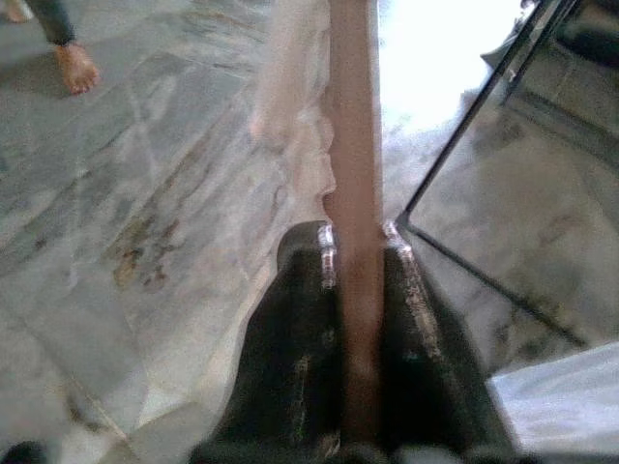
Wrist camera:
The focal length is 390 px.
the spot at [191, 415] behind the spot at [320, 294] (depth) = 61.8 centimeters
straight-line distance the spot at [155, 346] to the spot at [573, 231] = 103.5 centimeters
farther of the spot at [53, 85] and the spot at [197, 359] = the spot at [53, 85]
closest between the spot at [561, 237] and the spot at [155, 346] = the spot at [155, 346]
3D dist the spot at [197, 359] to the spot at [320, 294] = 73.4 centimeters
the spot at [573, 231] distance from lens = 102.1 centimeters
the spot at [191, 415] → the spot at [561, 237] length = 95.4 centimeters
